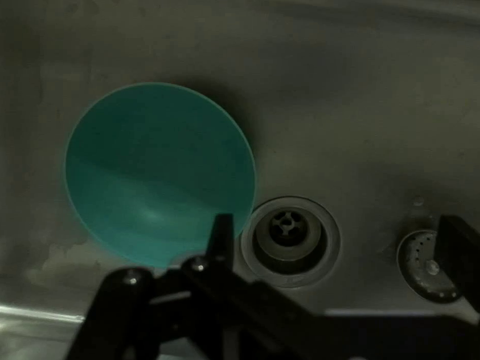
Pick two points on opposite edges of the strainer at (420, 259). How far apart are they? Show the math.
True size ≈ 8.5 cm
Edge pixels: (410, 232), (437, 302)
Size in the image = √((437 − 410)² + (302 − 232)²) = 75 px
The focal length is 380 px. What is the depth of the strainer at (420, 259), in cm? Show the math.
Distance = focal length × true size / size in the image = 380 × 8.5 / 75 = 43.1 cm
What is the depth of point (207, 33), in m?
0.356
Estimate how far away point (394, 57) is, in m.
0.357
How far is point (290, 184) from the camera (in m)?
0.403
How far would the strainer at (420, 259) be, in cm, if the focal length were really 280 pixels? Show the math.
Distance = focal length × true size / size in the image = 280 × 8.5 / 75 = 31.7 cm
